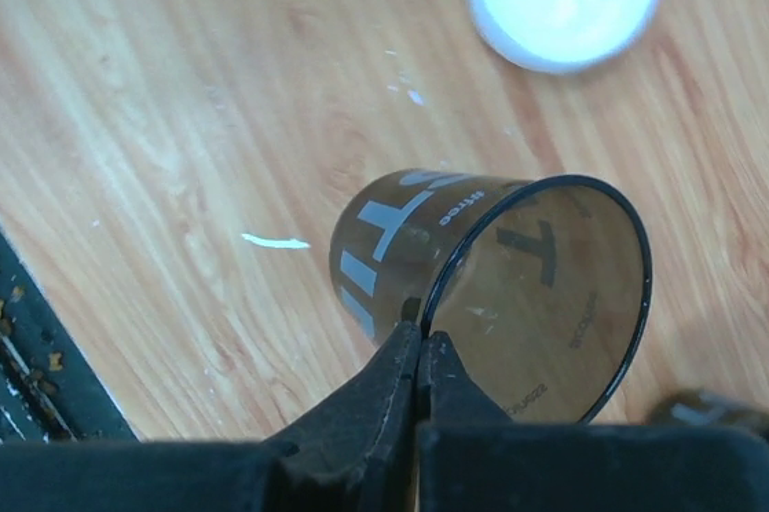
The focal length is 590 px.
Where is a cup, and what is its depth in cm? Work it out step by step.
Pixel: (493, 258)
Opposite edges: (336, 291), (648, 301)
Apparent span = √((648 - 336)² + (301 - 291)²) = 312 px
Real span ≈ 10.6 cm
Depth = focal length · real span / apparent span = 590 · 10.6 / 312 = 20.0 cm
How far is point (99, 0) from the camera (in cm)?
27.8
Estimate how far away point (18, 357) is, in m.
0.299
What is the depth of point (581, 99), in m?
0.338
